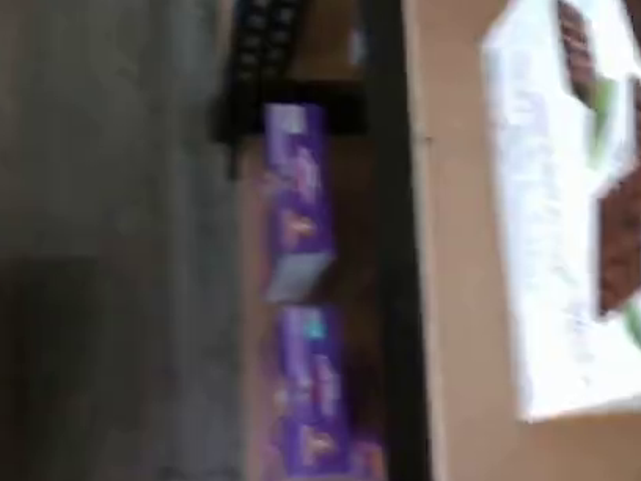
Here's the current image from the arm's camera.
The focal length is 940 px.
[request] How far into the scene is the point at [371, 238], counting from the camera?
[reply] The point at [371, 238] sits about 101.3 cm away.
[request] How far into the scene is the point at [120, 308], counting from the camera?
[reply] The point at [120, 308] sits about 102.9 cm away.
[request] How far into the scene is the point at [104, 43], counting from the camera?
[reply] The point at [104, 43] sits about 111.9 cm away.
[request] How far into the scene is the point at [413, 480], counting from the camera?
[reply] The point at [413, 480] sits about 34.0 cm away.
